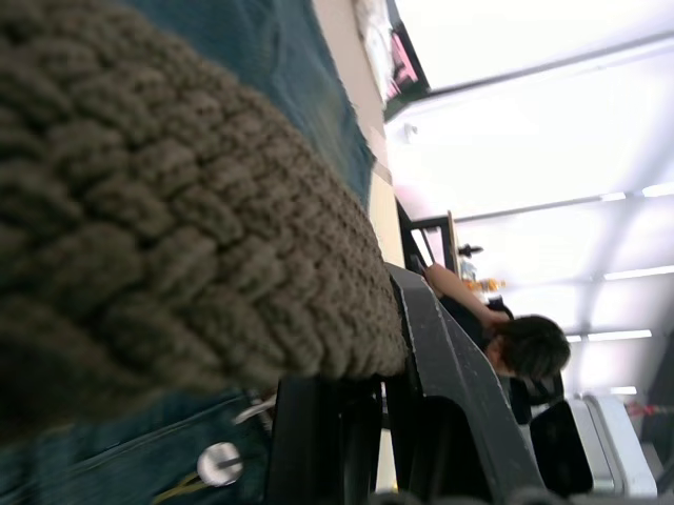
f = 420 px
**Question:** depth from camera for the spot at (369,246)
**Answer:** About 6.5 centimeters from the camera.

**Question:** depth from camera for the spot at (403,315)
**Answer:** About 6.8 centimeters from the camera.

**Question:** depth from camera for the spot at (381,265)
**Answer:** About 6.8 centimeters from the camera.

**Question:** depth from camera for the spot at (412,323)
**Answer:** About 6.7 centimeters from the camera.

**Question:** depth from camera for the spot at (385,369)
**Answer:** About 6.2 centimeters from the camera.

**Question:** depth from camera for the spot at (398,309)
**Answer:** About 6.9 centimeters from the camera.

